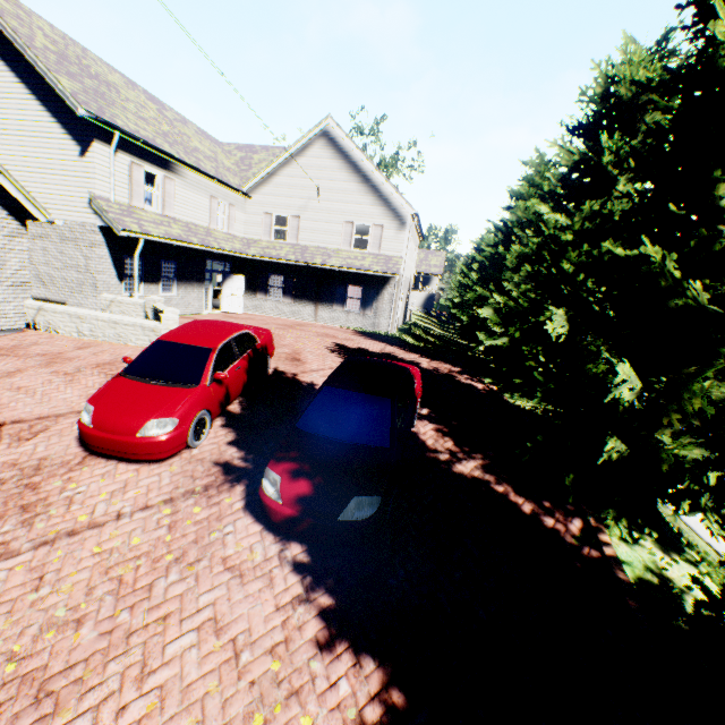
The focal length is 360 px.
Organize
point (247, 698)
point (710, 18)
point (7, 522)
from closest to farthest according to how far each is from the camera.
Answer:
point (247, 698)
point (7, 522)
point (710, 18)

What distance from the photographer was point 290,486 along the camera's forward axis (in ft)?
16.3

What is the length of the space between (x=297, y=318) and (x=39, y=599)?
63.4 feet

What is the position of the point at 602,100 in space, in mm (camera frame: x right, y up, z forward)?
(6568, 7189, 9938)

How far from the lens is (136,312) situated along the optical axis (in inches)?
528

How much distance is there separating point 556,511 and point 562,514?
0.31 feet

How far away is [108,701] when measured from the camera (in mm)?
3301

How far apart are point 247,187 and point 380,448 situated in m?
20.8

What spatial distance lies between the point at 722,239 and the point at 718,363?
1810 mm

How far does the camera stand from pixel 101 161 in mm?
12695

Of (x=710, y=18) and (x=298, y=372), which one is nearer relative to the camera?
(x=710, y=18)

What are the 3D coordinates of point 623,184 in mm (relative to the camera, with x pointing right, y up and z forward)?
(7361, 5030, 10219)

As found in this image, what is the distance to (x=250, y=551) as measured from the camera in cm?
491

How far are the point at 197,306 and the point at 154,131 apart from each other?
25.7 feet

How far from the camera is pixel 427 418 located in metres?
8.80

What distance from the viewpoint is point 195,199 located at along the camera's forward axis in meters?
17.7

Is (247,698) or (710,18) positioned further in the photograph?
(710,18)

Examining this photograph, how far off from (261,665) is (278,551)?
1.37 m

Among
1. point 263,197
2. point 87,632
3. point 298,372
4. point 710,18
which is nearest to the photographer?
point 87,632

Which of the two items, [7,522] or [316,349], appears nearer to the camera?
[7,522]

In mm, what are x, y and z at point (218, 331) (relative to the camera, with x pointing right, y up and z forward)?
(-3237, 698, 8125)

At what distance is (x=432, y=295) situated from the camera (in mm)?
65188

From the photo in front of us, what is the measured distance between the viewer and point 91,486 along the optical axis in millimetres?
5707
